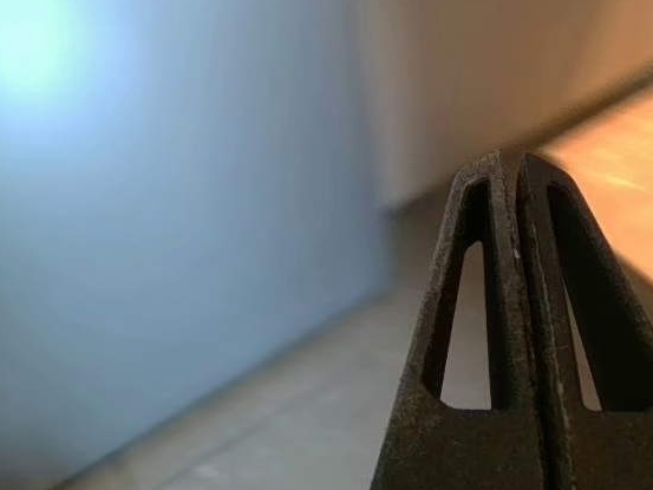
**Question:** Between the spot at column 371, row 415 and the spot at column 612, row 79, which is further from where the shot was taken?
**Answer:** spot at column 612, row 79

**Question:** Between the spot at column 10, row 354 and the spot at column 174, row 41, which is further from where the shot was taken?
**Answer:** spot at column 10, row 354

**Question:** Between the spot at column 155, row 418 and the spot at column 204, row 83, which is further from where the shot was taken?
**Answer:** spot at column 155, row 418

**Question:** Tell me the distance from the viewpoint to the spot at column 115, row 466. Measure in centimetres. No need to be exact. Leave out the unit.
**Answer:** 111

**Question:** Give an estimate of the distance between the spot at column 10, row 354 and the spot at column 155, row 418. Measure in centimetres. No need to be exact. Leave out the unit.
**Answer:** 26

